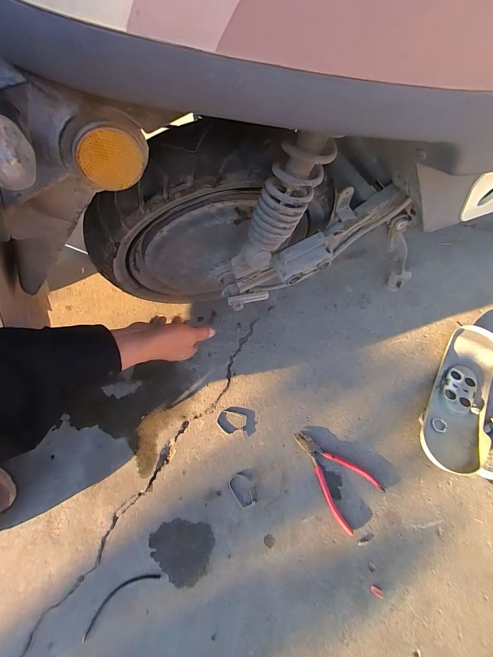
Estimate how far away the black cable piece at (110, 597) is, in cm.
39.2
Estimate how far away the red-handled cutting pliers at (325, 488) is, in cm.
45.2
